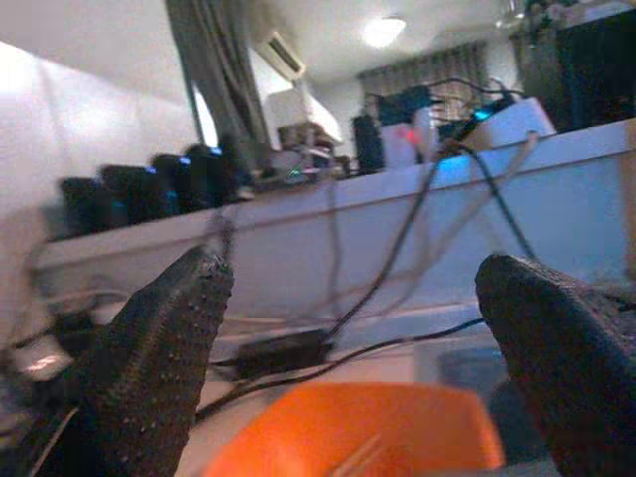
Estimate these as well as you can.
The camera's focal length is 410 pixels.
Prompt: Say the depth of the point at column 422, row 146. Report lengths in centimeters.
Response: 54.4 cm

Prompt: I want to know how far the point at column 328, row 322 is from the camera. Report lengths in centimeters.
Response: 58.2 cm

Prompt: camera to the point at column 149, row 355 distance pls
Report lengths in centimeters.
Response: 6.4 cm

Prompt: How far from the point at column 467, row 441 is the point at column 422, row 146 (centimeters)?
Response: 38.5 cm

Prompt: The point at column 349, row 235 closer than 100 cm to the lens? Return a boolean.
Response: True

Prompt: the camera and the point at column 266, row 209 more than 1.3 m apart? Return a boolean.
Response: False

